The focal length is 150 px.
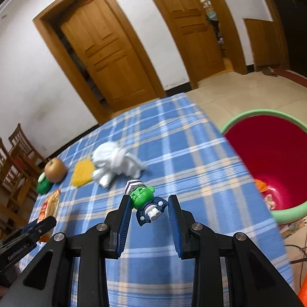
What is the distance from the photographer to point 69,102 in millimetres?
1608

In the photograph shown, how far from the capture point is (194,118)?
0.965ft

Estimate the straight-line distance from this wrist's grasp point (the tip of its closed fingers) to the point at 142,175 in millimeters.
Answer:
116

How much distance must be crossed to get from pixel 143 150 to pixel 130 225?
0.496ft

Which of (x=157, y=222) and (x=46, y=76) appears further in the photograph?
(x=46, y=76)

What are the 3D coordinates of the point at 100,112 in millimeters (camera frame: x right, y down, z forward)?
(-731, -582, 1880)

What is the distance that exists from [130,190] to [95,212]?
141 mm

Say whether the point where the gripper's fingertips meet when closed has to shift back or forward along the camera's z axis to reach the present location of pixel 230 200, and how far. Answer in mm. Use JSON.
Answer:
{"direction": "forward", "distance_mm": 24}

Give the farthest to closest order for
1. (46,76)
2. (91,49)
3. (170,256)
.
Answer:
(91,49)
(46,76)
(170,256)

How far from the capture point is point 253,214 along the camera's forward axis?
12.5 centimetres

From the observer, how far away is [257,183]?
35.3 centimetres

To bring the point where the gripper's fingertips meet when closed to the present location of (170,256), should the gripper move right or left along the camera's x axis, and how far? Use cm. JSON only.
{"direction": "right", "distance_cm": 2.1}

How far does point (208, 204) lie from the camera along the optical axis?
0.525 feet

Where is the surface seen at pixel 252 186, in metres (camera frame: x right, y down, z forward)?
(0.124, 0.039, 0.149)

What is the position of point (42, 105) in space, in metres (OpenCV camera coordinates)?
(-1.542, -0.705, 1.528)

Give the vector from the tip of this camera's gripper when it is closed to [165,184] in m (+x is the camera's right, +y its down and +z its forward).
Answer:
(0.018, 0.002, 0.082)

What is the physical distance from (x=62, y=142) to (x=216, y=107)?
216.8cm

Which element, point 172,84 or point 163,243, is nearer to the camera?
point 163,243

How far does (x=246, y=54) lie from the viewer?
1.437m

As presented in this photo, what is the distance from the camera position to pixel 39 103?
149.3 centimetres

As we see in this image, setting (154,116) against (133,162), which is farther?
(154,116)

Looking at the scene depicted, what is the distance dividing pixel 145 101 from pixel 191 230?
84.34 inches

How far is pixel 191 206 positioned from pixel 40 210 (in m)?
0.405

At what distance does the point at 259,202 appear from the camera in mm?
130

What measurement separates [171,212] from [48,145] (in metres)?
2.541

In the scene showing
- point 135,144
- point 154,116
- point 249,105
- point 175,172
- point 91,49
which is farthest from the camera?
point 91,49

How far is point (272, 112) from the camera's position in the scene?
9.14 inches
